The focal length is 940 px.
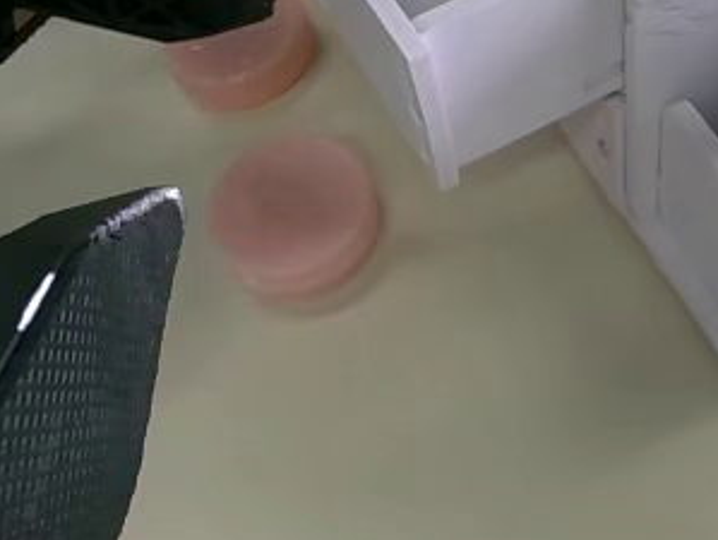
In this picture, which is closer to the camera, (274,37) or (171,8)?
(171,8)

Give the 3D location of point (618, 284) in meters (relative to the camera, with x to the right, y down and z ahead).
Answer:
(0.075, 0.004, 0.271)

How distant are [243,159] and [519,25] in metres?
0.140

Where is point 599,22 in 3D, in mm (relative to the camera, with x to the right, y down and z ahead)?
(54, -56, 204)

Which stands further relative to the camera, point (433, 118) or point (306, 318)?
point (306, 318)

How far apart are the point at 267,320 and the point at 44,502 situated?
22.1 cm

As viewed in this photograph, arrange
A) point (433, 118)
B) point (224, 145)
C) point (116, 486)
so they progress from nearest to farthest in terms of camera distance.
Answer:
point (116, 486)
point (433, 118)
point (224, 145)

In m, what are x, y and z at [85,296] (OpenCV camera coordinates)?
(-0.021, 0.002, 0.076)

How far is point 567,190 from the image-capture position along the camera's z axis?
290 mm

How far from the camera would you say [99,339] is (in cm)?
7.8

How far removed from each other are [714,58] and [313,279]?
5.30 inches

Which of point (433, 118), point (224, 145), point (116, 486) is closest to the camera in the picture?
point (116, 486)

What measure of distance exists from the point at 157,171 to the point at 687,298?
181mm

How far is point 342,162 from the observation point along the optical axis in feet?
1.005

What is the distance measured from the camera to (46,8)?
0.245 m

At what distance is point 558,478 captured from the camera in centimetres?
25.0

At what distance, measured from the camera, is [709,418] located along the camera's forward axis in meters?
0.248

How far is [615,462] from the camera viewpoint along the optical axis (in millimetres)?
248

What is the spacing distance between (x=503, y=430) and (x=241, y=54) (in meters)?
0.164

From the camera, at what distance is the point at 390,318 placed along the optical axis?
28.2 centimetres

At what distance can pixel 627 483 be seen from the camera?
0.245 meters

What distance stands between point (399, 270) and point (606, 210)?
0.216ft
